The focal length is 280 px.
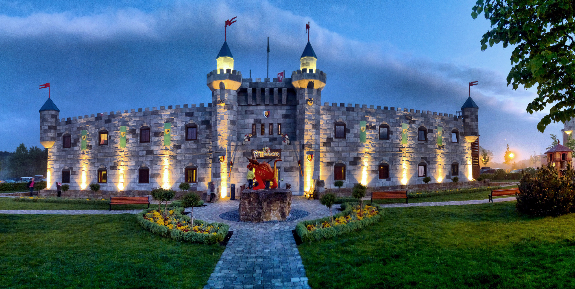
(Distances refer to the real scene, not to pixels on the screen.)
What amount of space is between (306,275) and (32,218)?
1599 centimetres

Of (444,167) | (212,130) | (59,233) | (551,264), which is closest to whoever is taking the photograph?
(551,264)

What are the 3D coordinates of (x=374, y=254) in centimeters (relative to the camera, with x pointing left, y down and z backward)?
(-281, 356, -894)

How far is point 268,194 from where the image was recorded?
47.9ft

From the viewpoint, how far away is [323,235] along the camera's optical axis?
11014 millimetres

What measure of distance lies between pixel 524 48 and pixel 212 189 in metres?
21.4

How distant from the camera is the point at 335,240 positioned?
10.8 m

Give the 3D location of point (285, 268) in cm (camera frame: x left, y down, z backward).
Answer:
(6, 371, -832)

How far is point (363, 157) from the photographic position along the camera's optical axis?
27.5m

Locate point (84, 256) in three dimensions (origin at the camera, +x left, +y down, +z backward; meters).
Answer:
(6.59, 3.63, -9.07)

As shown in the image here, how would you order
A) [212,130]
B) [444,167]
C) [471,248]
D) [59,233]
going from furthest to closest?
[444,167]
[212,130]
[59,233]
[471,248]

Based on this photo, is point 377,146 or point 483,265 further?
point 377,146

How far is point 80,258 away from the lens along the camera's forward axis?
29.2 feet

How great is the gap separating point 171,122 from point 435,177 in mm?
28515

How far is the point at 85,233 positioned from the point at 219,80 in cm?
1564

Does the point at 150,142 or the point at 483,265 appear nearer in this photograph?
the point at 483,265

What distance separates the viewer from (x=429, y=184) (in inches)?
1056

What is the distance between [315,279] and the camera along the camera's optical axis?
291 inches

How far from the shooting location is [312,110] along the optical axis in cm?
2489

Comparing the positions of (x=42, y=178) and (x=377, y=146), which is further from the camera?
(x=42, y=178)

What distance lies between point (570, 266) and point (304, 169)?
18740 mm

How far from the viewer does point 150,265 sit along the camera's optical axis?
27.3ft

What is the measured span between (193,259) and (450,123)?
3211cm
